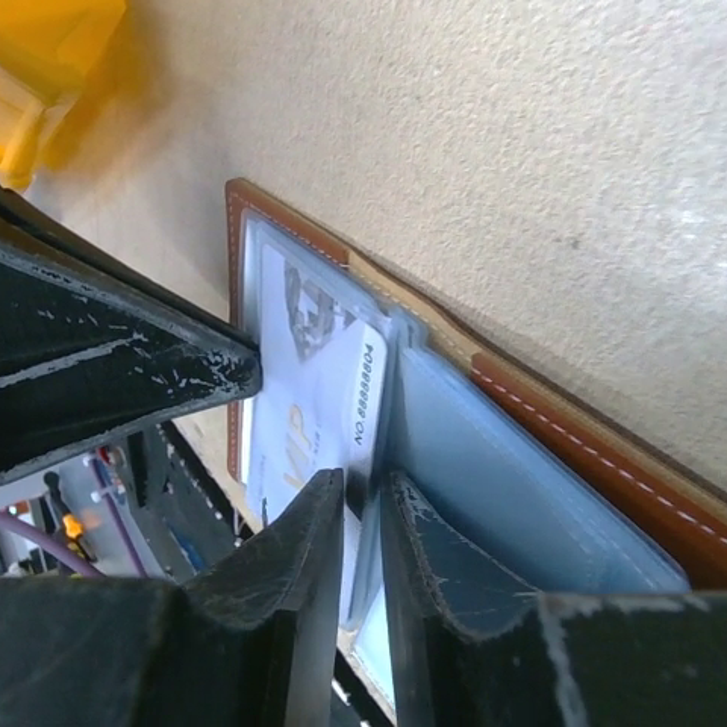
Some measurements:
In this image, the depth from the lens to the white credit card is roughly six inches.
